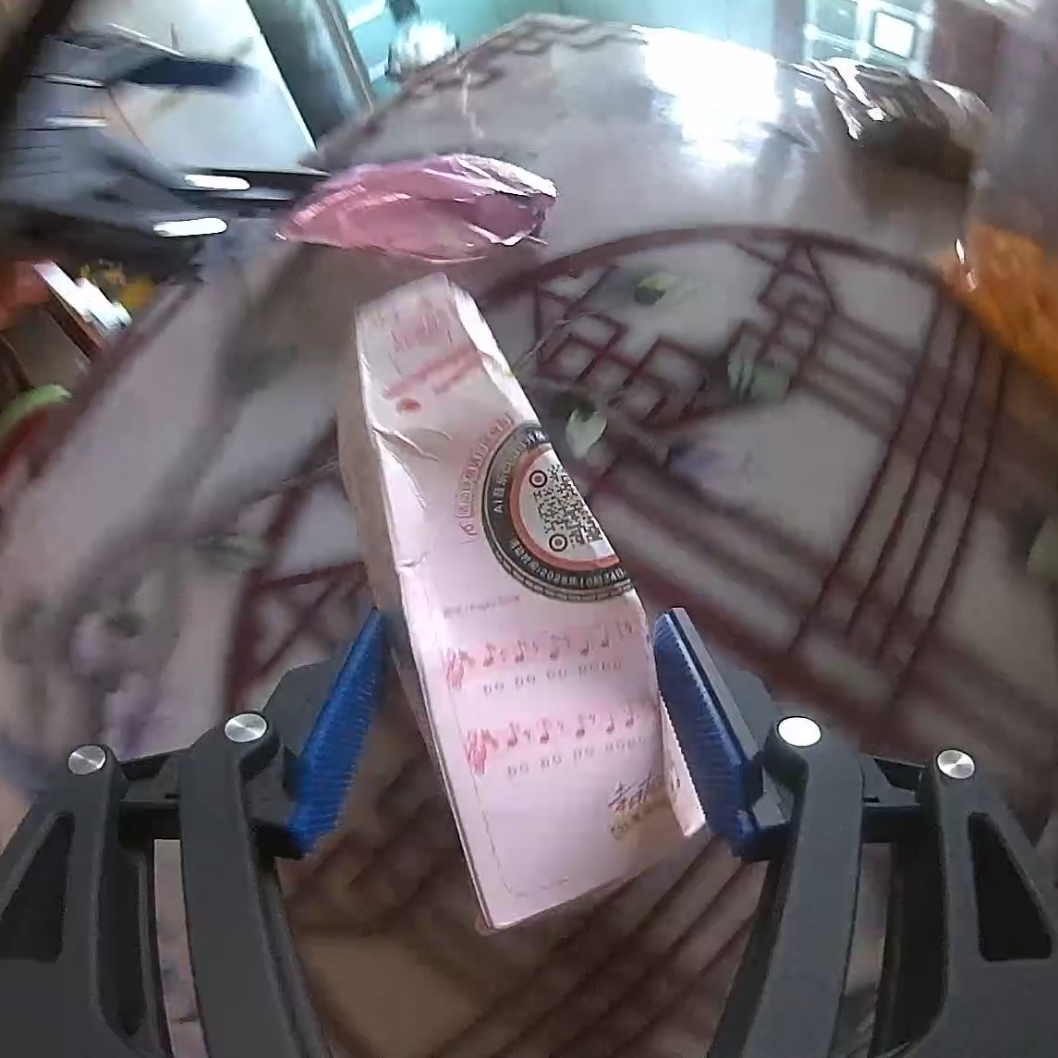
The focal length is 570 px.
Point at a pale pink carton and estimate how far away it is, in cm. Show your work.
Pixel: (527, 626)
Opposite edges: (406, 622), (613, 552)
Size in the image = √((613 − 406)² + (622 − 552)²) = 219 px
True size ≈ 4.7 cm
Depth = focal length × true size ÷ size in the image = 570 × 4.7 ÷ 219 = 12.2 cm
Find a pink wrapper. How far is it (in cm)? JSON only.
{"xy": [460, 204], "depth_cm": 24.3}
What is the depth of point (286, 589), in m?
0.198
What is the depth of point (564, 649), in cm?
11.0
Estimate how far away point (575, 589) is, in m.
0.117
